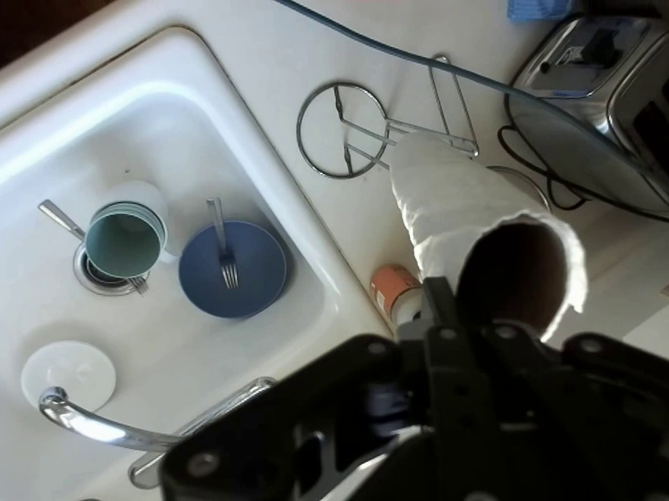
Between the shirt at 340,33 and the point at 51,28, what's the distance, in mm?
no shirt in view
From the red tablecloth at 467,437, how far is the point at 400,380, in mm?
not in this picture
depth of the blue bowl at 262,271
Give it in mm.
860 millimetres
